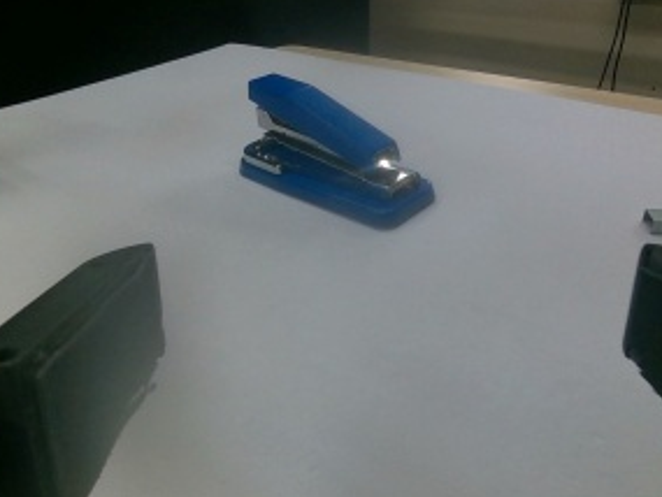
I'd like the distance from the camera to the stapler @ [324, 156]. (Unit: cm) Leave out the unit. 30.4
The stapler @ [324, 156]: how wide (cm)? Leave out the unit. 5.7
